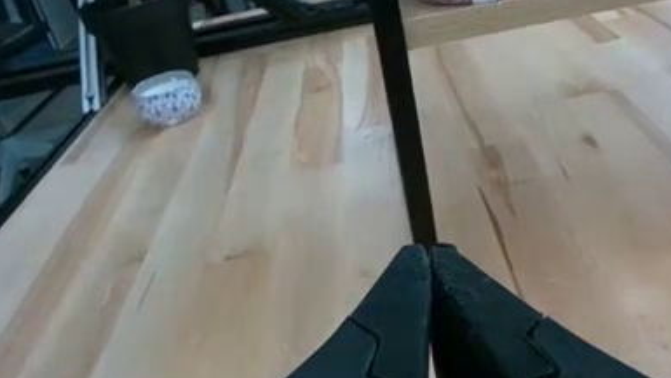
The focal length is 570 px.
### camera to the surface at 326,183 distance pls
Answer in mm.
approximately 410 mm

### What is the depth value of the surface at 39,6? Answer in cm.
approximately 253.7 cm

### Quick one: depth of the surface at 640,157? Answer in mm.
approximately 348 mm

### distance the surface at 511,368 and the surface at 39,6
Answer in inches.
approximately 114.4 in

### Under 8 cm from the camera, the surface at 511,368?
yes

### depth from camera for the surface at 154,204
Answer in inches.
approximately 17.3 in

